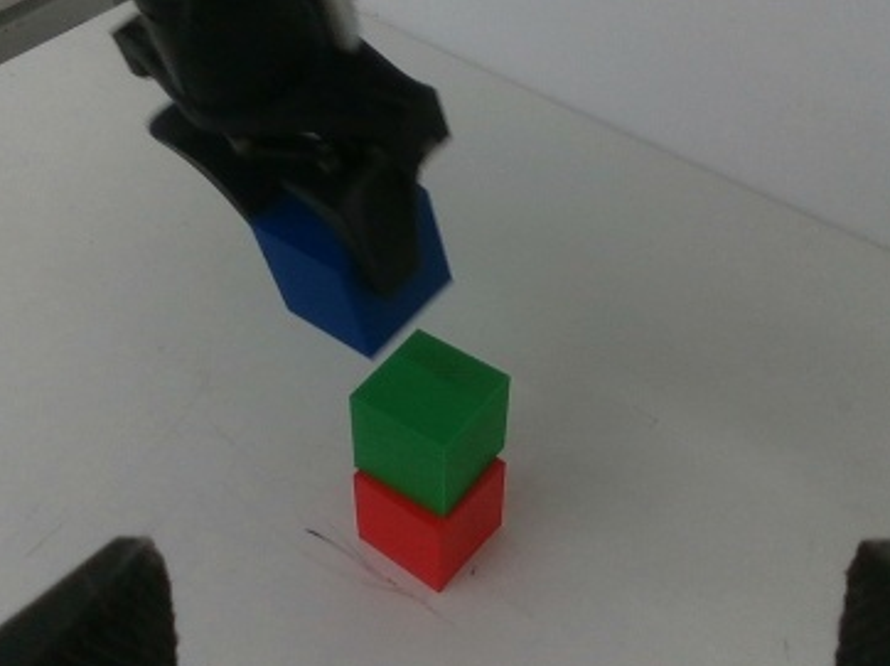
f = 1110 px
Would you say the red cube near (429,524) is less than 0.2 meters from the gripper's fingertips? no
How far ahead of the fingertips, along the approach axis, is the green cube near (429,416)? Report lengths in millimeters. 307 millimeters
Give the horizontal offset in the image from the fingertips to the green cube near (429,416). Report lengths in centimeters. left 1.5 centimeters
